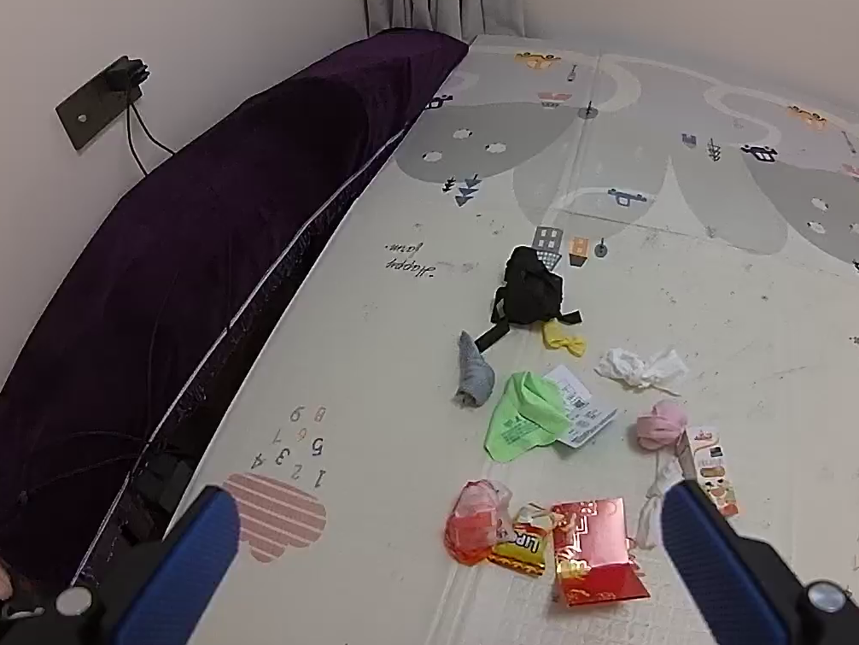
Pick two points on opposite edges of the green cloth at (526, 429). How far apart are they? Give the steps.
True span: about 10.9 cm
Endpoints: (516, 457), (547, 379)
Apparent span = sqrt((547 - 516)^2 + (457 - 379)^2) = 84 px
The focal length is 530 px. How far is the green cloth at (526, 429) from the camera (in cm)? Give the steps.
Depth = focal length * true span / apparent span = 530 * 10.9 / 84 = 68.8 cm
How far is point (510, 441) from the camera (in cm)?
64.2
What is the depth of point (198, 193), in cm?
75.8
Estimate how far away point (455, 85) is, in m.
1.234
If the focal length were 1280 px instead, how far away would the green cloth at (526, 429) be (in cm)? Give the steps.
Depth = focal length * true span / apparent span = 1280 * 10.9 / 84 = 166.1 cm
